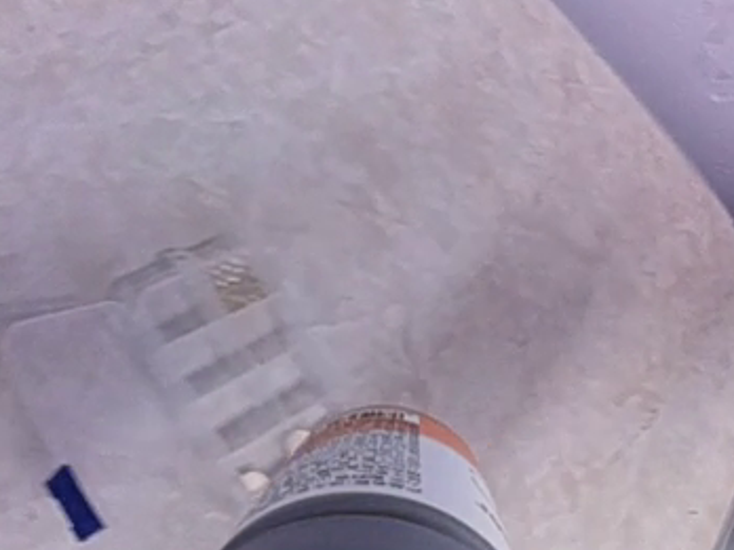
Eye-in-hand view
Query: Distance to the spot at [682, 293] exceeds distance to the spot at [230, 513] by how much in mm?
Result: Around 220 millimetres.
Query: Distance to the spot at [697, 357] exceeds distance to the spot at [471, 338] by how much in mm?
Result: Around 97 millimetres.
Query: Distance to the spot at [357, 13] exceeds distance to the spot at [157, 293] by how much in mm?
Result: Around 143 millimetres.
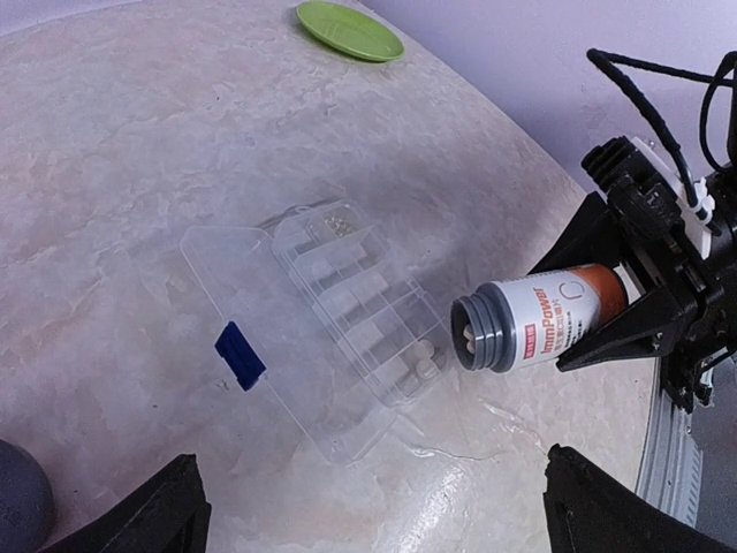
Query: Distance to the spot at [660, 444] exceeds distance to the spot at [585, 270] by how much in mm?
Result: Around 98 millimetres.
